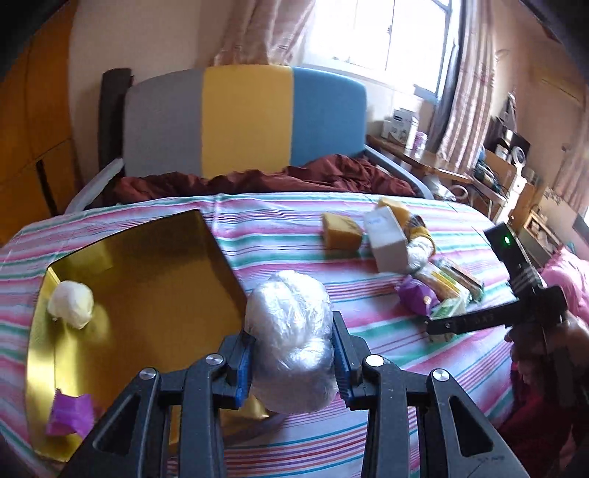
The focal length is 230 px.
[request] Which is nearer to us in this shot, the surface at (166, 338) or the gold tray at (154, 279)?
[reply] the surface at (166, 338)
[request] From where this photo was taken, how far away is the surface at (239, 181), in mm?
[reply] 461 millimetres
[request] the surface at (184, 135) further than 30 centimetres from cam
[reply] yes
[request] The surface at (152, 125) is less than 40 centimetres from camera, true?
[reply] no
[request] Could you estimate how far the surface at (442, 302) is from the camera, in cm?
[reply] 28.9 centimetres
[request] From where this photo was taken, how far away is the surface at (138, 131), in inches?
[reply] 26.7 inches
